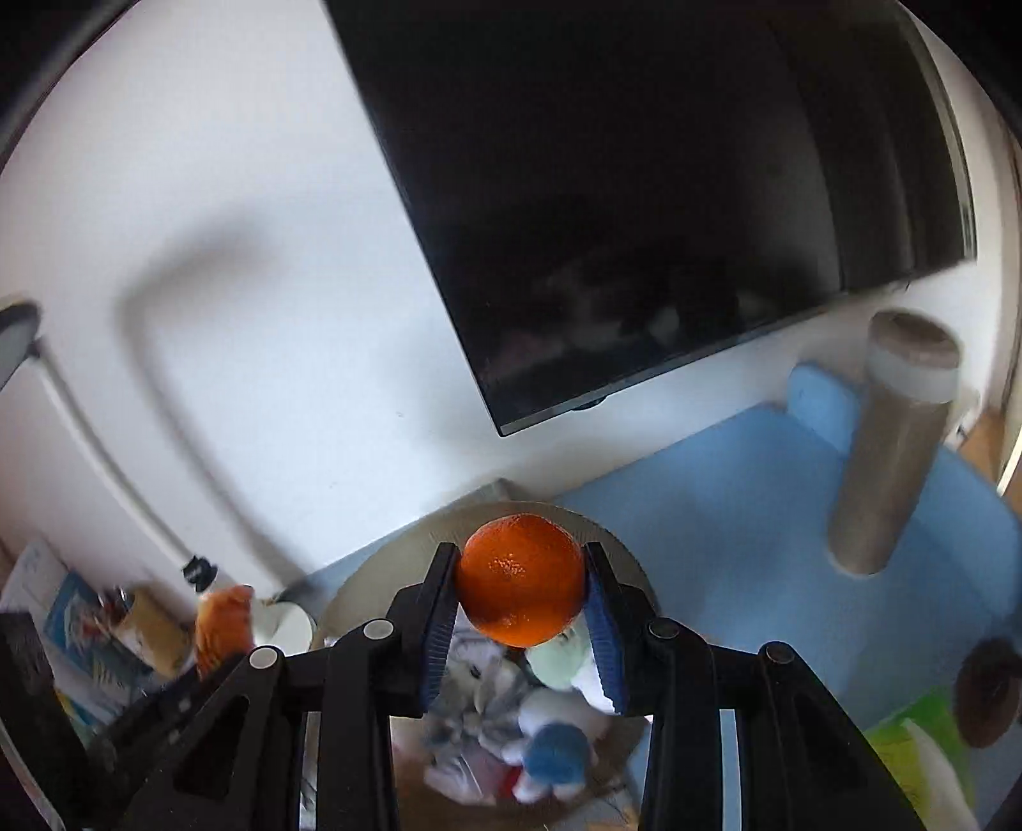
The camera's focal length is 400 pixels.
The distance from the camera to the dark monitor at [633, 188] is 19 cm.
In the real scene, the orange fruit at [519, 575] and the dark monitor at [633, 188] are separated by 22 cm, point to point.
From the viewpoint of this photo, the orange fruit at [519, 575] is 10 cm away.
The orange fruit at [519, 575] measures 4 cm across.
